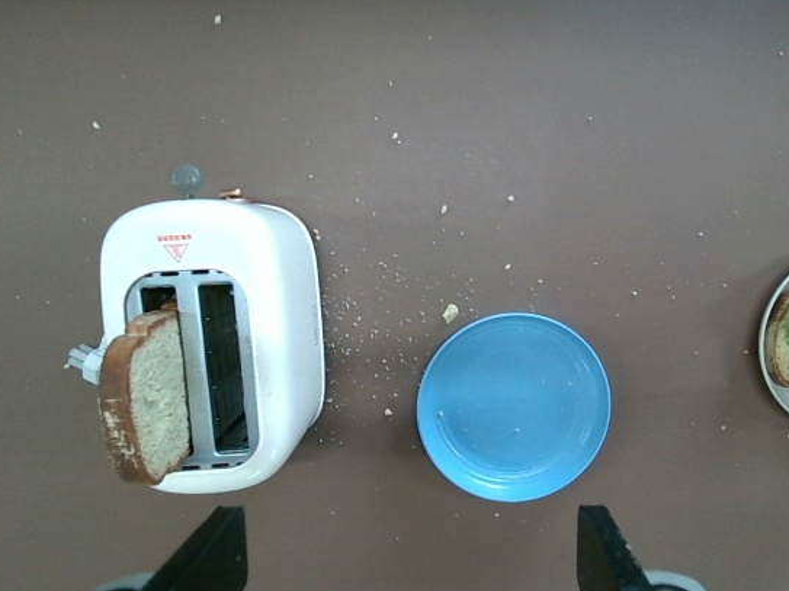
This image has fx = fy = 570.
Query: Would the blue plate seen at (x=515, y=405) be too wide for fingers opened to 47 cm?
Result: no
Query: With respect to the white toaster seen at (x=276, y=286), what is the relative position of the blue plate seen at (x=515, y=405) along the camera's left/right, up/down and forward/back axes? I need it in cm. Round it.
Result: right by 20 cm; down by 12 cm; forward by 17 cm
